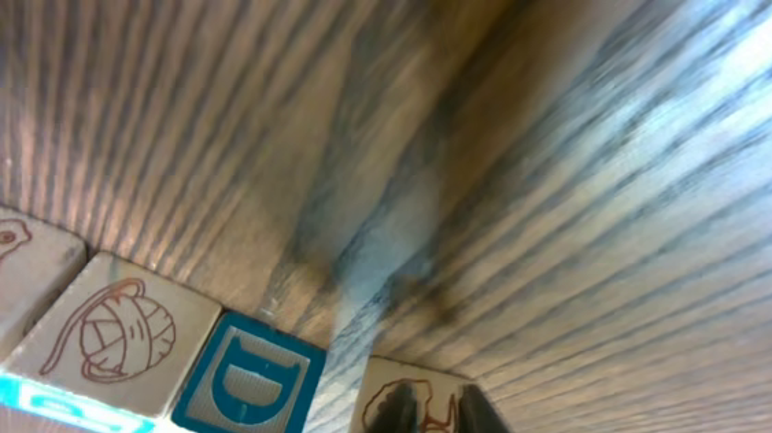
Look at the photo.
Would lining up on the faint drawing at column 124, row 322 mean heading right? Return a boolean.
False
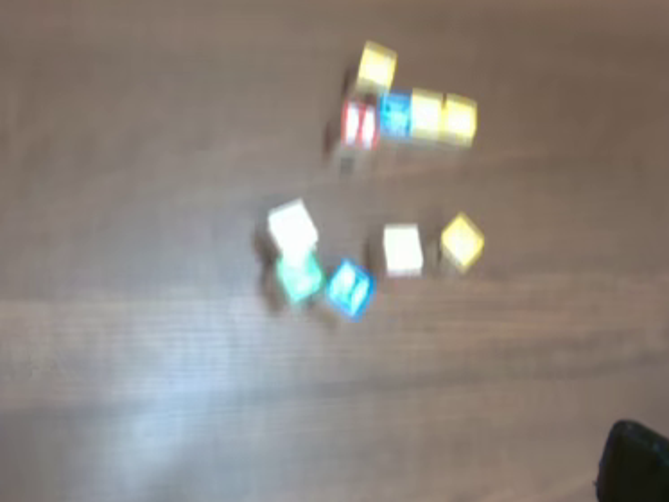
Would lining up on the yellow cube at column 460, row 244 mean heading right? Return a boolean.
True
